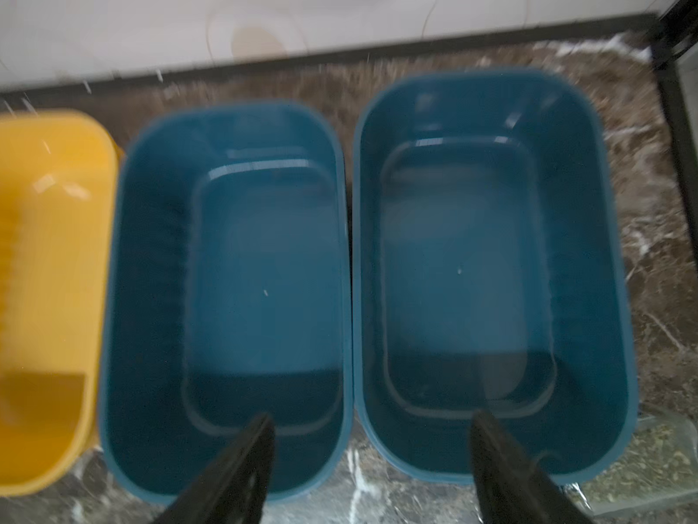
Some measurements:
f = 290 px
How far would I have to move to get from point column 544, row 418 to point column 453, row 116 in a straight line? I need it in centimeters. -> Roughly 22.2 centimeters in a straight line.
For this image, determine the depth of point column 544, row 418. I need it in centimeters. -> Close to 20.2 centimeters.
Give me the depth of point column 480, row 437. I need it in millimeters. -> The camera is 85 millimeters from point column 480, row 437.
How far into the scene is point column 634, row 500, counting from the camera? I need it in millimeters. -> Roughly 174 millimeters.
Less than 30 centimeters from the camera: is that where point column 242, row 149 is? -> Yes
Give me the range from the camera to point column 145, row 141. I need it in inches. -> 9.0 inches from the camera.
